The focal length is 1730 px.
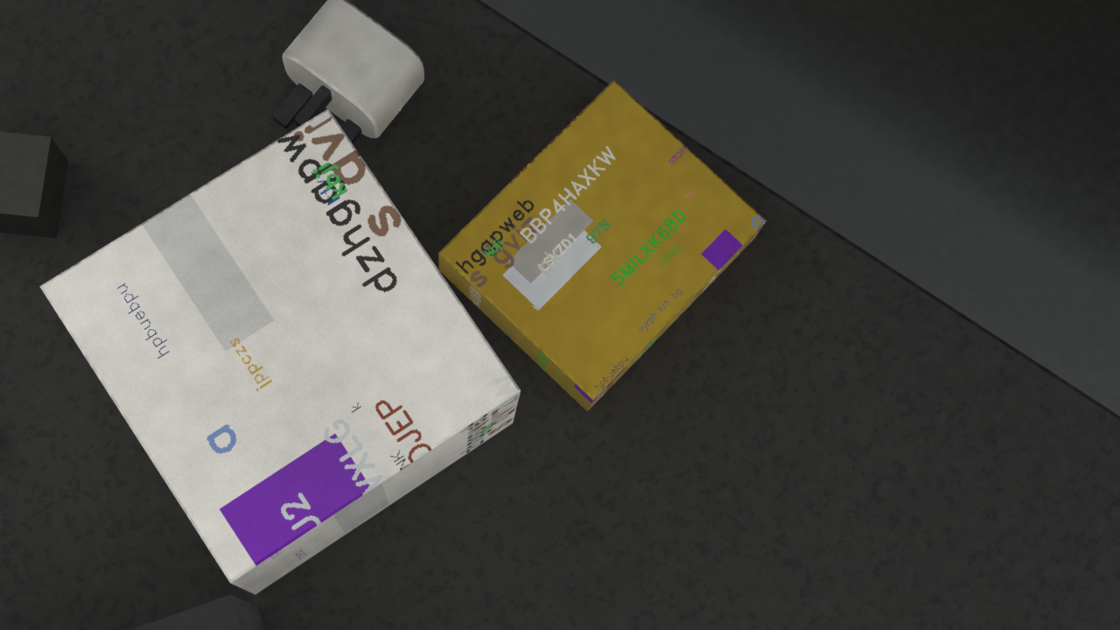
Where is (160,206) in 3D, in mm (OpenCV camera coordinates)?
(-143, -39, 618)

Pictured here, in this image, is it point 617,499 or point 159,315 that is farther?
point 617,499

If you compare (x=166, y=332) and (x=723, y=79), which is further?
(x=723, y=79)

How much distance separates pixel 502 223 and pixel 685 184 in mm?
65

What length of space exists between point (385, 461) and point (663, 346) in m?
0.13

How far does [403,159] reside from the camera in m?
0.63

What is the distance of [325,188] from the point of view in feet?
1.80

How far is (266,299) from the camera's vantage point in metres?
0.54

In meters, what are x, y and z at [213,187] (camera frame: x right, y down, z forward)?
(-0.109, -0.040, 0.547)

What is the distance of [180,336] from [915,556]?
0.27 meters

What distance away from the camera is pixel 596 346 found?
59.0cm

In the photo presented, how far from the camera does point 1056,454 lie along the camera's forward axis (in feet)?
2.04

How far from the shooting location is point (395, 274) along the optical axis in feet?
1.79

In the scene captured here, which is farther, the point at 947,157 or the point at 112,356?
the point at 947,157

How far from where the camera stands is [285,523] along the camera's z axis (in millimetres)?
527

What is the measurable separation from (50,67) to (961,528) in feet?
1.20

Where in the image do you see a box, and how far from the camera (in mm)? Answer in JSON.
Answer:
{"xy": [285, 353], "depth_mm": 538}

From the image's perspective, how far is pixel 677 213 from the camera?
0.60m
